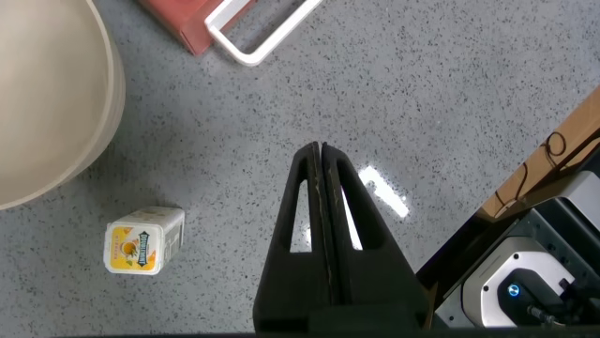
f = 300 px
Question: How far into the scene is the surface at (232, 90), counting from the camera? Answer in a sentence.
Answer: In camera coordinates, the surface at (232, 90) has a depth of 0.317 m.

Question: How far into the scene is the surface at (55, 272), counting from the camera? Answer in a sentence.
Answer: In camera coordinates, the surface at (55, 272) has a depth of 0.304 m.

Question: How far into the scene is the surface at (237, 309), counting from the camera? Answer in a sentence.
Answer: In camera coordinates, the surface at (237, 309) has a depth of 0.328 m.

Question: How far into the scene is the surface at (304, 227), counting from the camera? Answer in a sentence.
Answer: In camera coordinates, the surface at (304, 227) has a depth of 0.332 m.

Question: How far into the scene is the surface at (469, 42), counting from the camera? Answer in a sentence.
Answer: In camera coordinates, the surface at (469, 42) has a depth of 0.348 m.

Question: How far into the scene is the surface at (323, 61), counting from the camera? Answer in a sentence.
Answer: In camera coordinates, the surface at (323, 61) has a depth of 0.328 m.

